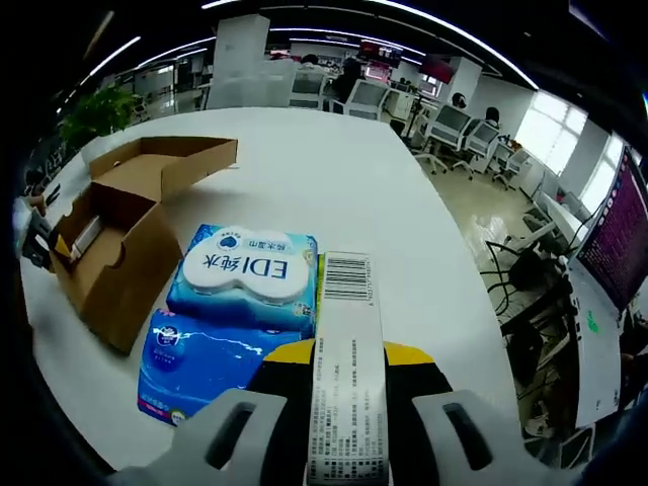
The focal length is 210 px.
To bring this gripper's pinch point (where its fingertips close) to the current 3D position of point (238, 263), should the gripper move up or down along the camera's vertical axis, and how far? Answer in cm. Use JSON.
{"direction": "up", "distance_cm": 4.3}

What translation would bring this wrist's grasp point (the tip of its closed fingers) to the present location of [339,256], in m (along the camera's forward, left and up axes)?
(-0.004, 0.011, 0.051)

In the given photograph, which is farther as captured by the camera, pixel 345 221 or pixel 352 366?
pixel 345 221

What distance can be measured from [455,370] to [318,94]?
2728 millimetres

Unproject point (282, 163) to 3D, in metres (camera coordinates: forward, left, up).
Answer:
(0.422, 0.121, 0.184)

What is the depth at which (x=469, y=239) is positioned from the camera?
1.823 metres

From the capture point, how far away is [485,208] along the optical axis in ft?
7.811

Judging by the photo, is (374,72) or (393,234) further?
(374,72)

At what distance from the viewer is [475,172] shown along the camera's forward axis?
3.205 metres

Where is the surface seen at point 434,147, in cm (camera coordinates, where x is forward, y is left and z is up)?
(262.2, -138.7, 147.4)

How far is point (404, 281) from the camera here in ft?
0.883

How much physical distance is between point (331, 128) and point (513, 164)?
450.2 cm

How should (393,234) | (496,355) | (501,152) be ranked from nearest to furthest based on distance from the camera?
(496,355) → (393,234) → (501,152)

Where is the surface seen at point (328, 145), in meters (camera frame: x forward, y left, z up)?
(0.532, 0.029, 0.282)

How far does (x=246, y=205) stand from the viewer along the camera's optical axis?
0.314 meters

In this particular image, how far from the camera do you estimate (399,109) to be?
3.642m

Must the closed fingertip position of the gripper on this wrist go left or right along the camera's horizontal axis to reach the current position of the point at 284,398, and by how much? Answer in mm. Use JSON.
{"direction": "left", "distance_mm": 29}

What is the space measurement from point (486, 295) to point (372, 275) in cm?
28.2

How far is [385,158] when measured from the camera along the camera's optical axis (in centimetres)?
54.1

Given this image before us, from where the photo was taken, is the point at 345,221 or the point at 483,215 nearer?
the point at 345,221

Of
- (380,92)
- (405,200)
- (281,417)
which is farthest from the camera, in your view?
(380,92)

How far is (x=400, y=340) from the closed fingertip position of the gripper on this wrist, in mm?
113

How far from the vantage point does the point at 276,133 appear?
54.9cm

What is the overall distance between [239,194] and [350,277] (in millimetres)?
299

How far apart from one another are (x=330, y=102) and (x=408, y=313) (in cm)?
256.7

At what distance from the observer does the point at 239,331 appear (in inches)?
5.47

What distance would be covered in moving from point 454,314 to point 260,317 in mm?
237
